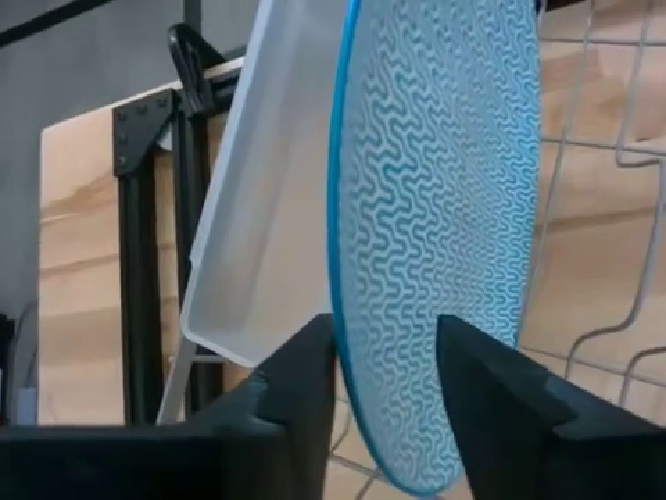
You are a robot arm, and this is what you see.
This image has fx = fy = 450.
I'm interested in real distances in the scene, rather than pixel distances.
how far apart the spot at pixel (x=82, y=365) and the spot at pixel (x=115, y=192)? 5.8 inches
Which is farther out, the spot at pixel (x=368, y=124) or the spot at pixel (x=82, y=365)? The more distant is the spot at pixel (x=82, y=365).
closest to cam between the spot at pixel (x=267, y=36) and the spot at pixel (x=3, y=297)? Going with the spot at pixel (x=267, y=36).
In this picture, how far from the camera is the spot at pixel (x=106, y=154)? Roughly 15.7 inches from the viewpoint.
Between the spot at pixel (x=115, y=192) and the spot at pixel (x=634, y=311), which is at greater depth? The spot at pixel (x=115, y=192) sits farther back.
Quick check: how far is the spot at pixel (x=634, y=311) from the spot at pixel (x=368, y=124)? 8.8 inches
